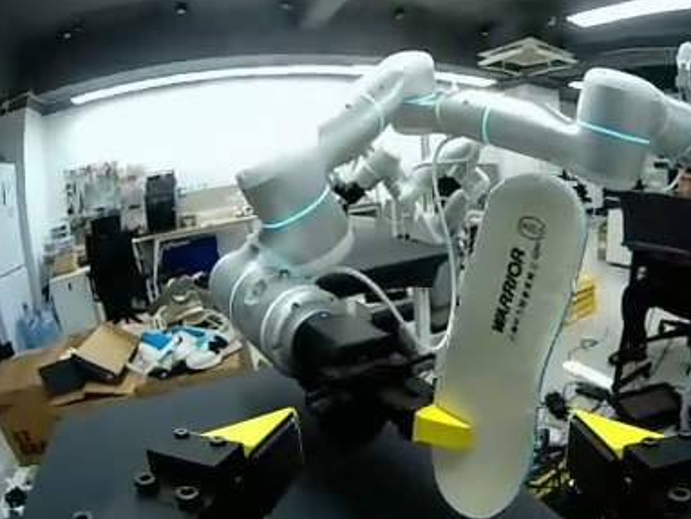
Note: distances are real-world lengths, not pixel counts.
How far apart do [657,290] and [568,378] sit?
671mm

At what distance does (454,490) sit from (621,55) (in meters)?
5.83

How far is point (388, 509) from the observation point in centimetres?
34.8

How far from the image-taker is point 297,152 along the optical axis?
1.497 feet

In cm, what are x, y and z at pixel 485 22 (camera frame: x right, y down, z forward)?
(180.3, -350.1, 451.5)

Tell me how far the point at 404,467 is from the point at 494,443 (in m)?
0.24

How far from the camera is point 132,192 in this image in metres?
4.06

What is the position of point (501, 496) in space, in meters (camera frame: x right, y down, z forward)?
(0.097, 0.160, 0.205)

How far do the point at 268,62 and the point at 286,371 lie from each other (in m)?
4.67

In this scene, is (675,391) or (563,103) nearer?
(675,391)

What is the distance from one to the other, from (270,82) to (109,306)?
3156mm

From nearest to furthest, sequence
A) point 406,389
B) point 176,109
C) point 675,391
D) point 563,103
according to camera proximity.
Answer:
point 406,389
point 675,391
point 176,109
point 563,103

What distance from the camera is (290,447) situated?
101mm

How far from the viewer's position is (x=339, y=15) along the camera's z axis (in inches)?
163.71

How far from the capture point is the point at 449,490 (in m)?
0.24

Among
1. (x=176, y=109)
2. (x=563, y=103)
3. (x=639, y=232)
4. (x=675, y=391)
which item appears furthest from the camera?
(x=563, y=103)

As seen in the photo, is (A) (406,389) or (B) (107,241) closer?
(A) (406,389)

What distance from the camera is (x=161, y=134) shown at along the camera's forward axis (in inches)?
160.99

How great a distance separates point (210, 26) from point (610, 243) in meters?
5.18

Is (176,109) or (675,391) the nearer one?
(675,391)

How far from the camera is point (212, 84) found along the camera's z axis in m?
4.17

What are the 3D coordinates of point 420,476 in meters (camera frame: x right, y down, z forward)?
(0.076, 0.253, 0.389)

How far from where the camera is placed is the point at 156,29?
3479 mm
